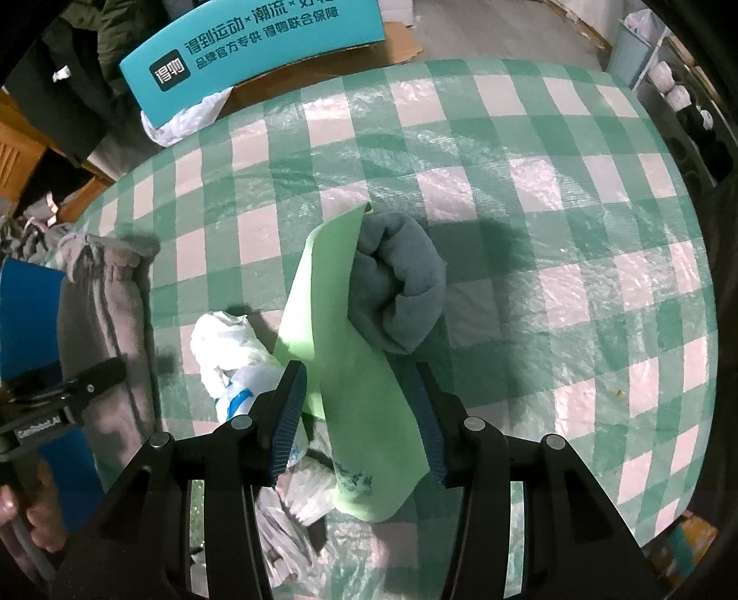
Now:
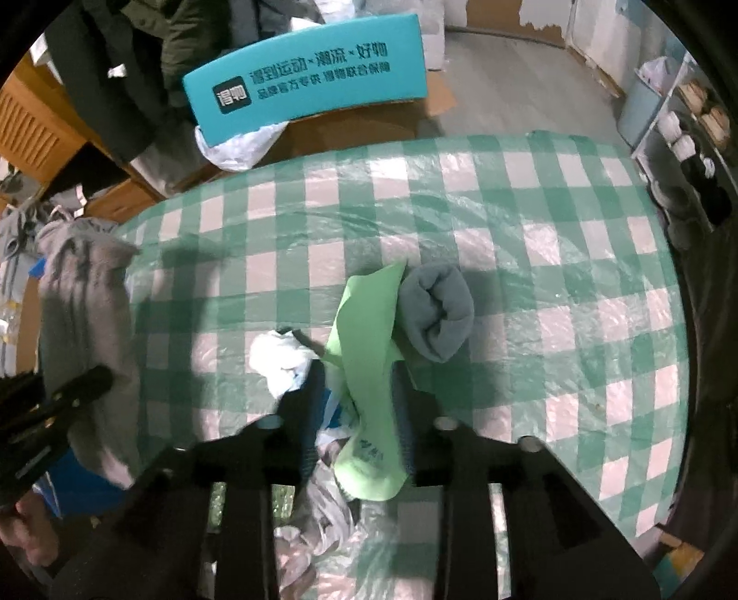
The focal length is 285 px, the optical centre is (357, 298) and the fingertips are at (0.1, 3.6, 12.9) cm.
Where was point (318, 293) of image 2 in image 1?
[250, 271]
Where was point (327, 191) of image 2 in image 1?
[255, 147]
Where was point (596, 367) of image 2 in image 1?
[616, 344]
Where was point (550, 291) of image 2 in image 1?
[553, 245]
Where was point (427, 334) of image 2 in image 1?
[382, 315]
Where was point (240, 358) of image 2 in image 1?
[178, 358]
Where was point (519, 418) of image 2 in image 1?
[519, 417]
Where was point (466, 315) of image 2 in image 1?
[430, 285]
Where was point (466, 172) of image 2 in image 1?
[427, 102]
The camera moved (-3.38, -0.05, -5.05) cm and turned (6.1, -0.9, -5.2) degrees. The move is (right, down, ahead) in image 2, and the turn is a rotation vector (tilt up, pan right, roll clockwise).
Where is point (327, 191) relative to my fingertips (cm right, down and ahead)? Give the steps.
Same point in image 1: (255, 147)
Lens distortion: too large to triangulate
Depth by eye ≈ 23.4 cm
Right of the camera ≈ -2.6 cm
Down from the camera ≈ -9.3 cm
Offset = (right, down, depth) − fingertips = (-2.6, -9.3, 23.4) − (0.1, 3.6, 12.9) = (-2.7, -12.9, 10.5) cm
Would closing now pinch that exact spot? no
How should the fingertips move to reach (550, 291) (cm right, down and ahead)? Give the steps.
Same point in image 1: (553, 245)
Lens distortion: too large to triangulate
Depth by eye ≈ 18.7 cm
Right of the camera ≈ 15.3 cm
Down from the camera ≈ -0.5 cm
Offset = (right, down, depth) − fingertips = (15.3, -0.5, 18.7) − (0.1, 3.6, 12.9) = (15.2, -4.1, 5.8) cm
Would closing now pinch that exact spot? no
